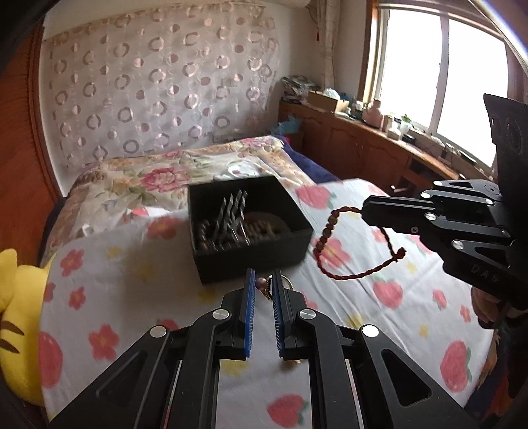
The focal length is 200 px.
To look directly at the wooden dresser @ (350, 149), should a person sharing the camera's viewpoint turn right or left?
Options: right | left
right
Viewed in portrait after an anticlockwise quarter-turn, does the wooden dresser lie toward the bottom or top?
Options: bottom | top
top
